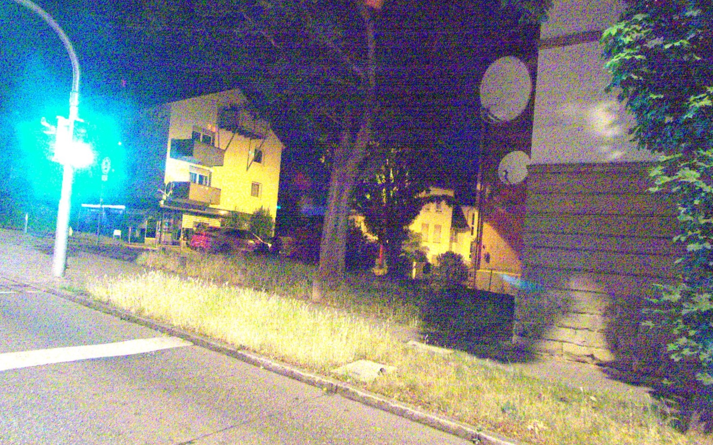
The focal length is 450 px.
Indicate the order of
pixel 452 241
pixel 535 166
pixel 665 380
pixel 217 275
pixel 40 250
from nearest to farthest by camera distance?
pixel 665 380 < pixel 535 166 < pixel 217 275 < pixel 40 250 < pixel 452 241

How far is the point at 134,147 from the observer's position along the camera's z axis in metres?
31.7

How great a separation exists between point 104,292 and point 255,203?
95.8ft

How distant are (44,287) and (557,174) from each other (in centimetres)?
926

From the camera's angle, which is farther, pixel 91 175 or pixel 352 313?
pixel 91 175

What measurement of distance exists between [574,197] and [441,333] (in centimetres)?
315

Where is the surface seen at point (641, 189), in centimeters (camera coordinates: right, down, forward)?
(415, -47, 648)

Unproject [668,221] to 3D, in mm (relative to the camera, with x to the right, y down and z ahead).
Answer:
(4421, -14, 6270)

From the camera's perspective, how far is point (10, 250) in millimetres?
12987

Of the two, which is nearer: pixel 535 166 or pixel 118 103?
pixel 535 166

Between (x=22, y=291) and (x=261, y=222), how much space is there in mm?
24904

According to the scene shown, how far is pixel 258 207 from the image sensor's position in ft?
121

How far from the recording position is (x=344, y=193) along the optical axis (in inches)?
477

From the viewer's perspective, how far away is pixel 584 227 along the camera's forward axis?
6.83m

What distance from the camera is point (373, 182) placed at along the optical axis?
69.2 feet

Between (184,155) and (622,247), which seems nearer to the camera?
(622,247)

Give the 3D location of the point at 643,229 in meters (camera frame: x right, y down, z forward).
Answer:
(4.15, 0.10, 6.39)

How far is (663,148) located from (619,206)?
2.68 metres

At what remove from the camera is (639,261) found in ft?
21.0

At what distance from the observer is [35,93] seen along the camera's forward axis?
82.5 feet

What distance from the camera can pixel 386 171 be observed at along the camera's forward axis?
2255 centimetres

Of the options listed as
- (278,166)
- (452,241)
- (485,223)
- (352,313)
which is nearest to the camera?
(352,313)

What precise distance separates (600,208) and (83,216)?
37188 millimetres
